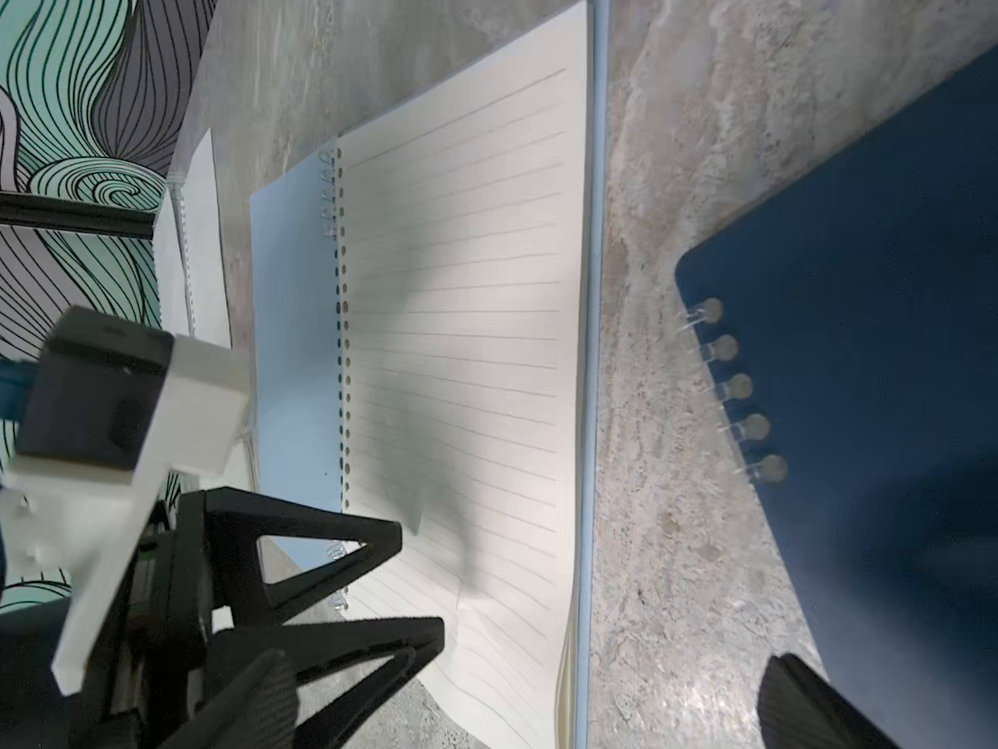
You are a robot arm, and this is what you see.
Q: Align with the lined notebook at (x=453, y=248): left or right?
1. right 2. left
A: 2.
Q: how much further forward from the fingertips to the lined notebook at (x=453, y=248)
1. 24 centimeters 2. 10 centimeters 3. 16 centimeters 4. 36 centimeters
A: 3.
